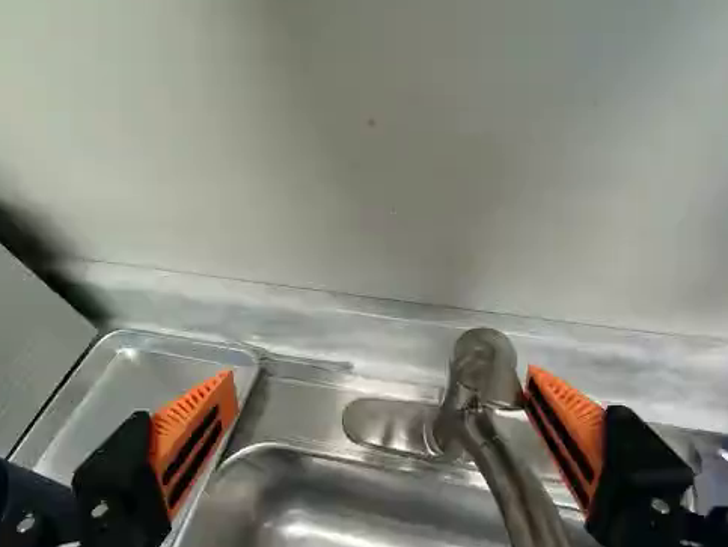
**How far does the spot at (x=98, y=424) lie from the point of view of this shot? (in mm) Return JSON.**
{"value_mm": 444}

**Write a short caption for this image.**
Orange gripper fingers over a metal sink

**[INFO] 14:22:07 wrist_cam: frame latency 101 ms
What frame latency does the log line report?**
The log line reports a frame latency of 101 ms.

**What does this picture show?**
It shows a metal sink and faucet against a plain grey wall, seen between the two orange fingers of a gripper.

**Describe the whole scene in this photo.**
A robot gripper with two orange fingers on black mounts reaches in over a metal sink with a faucet at its back edge. To the left is a shallow metal tray or basin with a raised rim. A plain, pale grey wall fills the upper part of the view.

